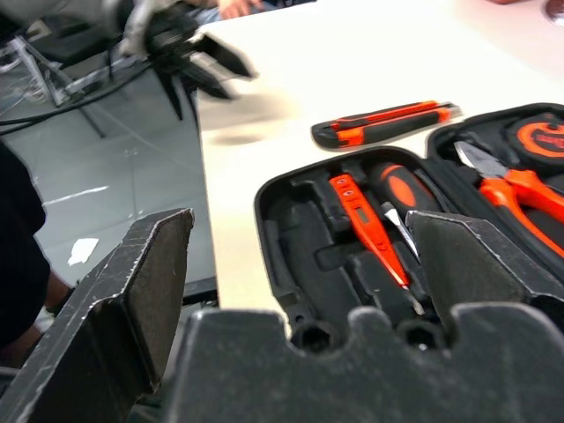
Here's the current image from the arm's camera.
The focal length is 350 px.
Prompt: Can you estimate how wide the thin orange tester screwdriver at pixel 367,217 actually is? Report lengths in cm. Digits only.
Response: 2.0

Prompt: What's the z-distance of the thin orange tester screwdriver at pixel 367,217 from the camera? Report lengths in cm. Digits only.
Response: 25.0

